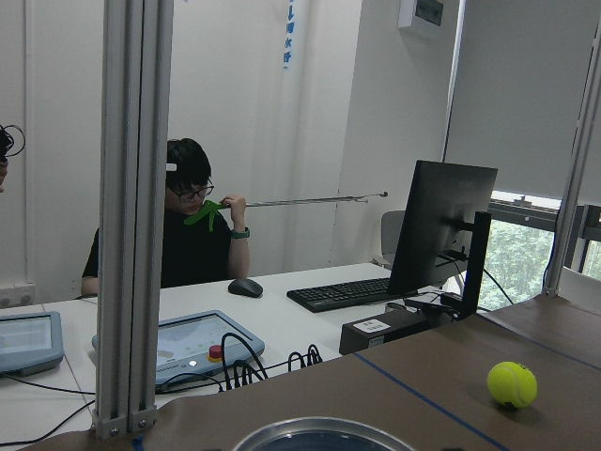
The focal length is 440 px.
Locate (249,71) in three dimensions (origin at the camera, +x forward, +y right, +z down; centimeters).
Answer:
(249.2, -29.3, -88.9)

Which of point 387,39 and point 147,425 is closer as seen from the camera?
point 147,425

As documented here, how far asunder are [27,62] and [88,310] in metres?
1.37

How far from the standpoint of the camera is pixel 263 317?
115.8 centimetres

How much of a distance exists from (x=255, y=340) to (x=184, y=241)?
2.294 feet

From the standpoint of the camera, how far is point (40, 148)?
6.446ft

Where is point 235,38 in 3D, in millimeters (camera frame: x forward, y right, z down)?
(2404, -360, -1044)

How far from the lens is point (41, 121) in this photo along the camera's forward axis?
6.383ft

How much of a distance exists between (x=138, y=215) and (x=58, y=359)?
0.51 metres

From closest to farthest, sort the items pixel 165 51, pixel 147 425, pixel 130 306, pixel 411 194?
pixel 165 51 < pixel 130 306 < pixel 147 425 < pixel 411 194

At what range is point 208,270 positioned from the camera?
5.236 feet

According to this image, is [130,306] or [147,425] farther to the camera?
[147,425]

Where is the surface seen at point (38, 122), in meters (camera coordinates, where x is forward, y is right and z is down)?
(1.939, -1.171, -0.467)

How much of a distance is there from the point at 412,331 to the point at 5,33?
6.516 feet

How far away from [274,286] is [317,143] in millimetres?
1228

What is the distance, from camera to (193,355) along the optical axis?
864mm

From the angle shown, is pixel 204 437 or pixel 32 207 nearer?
pixel 204 437

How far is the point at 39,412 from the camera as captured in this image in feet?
2.27

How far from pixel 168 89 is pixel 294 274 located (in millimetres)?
1142

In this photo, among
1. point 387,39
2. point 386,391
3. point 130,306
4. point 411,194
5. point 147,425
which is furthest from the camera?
point 387,39

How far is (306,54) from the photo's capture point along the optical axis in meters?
2.47

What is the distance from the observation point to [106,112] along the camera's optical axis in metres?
0.43

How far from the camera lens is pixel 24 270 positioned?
2.02m
